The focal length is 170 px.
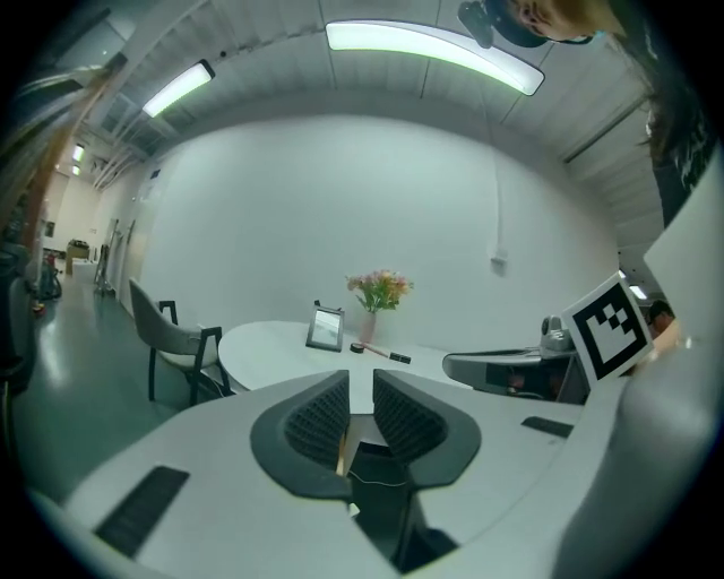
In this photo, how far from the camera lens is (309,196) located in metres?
0.940

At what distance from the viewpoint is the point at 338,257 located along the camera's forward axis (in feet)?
2.969

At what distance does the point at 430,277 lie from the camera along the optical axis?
0.868m

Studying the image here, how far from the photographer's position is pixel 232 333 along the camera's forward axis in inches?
17.36

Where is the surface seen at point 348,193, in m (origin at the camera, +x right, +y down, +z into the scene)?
(-0.073, -0.543, 0.922)

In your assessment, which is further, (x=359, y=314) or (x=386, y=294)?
(x=359, y=314)

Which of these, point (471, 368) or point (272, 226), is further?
point (272, 226)

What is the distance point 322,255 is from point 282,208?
419 mm

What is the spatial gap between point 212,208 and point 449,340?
187.0 cm

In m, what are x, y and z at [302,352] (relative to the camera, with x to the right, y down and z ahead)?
(-0.173, 0.192, 0.471)

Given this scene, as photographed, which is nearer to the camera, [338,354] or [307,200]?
[338,354]

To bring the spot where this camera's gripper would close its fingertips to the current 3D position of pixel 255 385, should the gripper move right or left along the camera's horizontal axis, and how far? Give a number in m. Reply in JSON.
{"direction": "left", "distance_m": 0.207}

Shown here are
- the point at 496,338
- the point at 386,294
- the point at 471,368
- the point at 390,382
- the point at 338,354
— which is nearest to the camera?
the point at 390,382

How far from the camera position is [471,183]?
0.881 metres

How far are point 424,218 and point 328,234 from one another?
21.37 inches

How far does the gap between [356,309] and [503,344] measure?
90.2 cm

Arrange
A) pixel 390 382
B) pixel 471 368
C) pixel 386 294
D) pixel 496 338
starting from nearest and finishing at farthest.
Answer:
pixel 390 382
pixel 471 368
pixel 386 294
pixel 496 338

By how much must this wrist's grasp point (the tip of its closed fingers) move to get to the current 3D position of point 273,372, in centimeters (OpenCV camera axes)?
(-19.9, 13.2, 21.4)

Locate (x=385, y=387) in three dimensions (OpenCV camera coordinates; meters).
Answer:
(0.014, 0.060, 0.093)

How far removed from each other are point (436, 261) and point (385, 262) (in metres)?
0.276

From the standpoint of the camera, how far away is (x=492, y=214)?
86.3 centimetres

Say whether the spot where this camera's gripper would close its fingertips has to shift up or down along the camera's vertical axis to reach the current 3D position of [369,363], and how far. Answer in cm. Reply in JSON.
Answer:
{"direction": "down", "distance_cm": 18.6}

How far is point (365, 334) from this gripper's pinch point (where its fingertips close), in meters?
0.623

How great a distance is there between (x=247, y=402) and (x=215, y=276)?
1.321m

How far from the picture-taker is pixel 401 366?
530mm

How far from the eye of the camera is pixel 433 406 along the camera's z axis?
6.0cm

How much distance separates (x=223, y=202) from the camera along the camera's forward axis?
998mm
